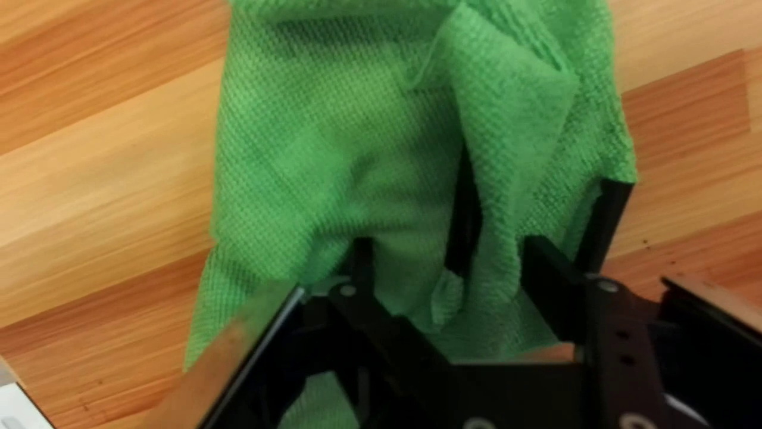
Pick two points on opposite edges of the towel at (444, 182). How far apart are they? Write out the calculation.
Real size ≈ 13.4 cm
Endpoints: (215, 182), (599, 182)
Size in the image = 599 - 215 = 384 px
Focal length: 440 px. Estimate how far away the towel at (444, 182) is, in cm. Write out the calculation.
Distance from the camera = focal length * real size / size in the image = 440 * 13.4 / 384 = 15.4 cm
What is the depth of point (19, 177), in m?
0.16
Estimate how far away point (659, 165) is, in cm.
15.7
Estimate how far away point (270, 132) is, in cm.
14.6
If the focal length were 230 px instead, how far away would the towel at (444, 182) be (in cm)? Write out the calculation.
Distance from the camera = focal length * real size / size in the image = 230 * 13.4 / 384 = 8.0 cm
